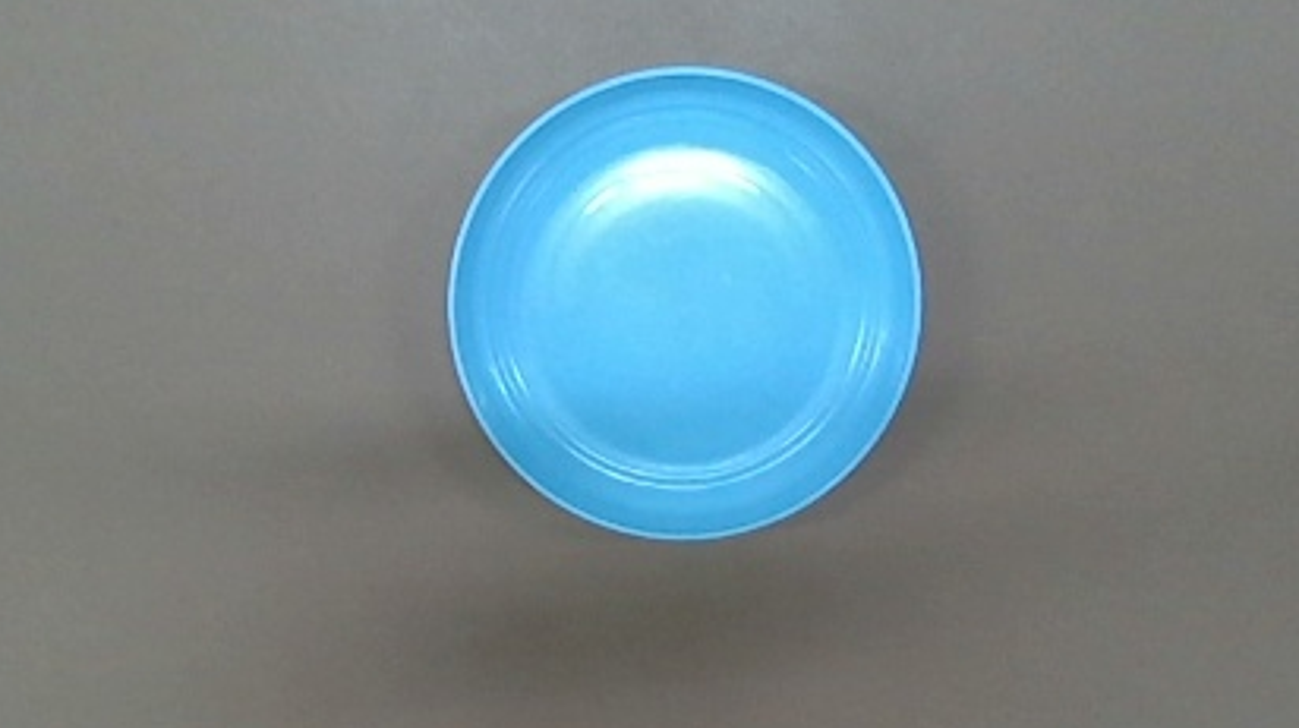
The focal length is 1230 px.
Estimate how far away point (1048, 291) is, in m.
0.529
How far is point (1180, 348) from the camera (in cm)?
53.4
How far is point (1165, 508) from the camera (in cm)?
55.3
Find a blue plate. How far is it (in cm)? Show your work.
Location: (685, 266)
Edges: (685, 67), (685, 537)
Apparent size = 537 - 67 = 470 px
Physical size: about 19.6 cm
Depth = focal length * physical size / apparent size = 1230 * 19.6 / 470 = 51.3 cm
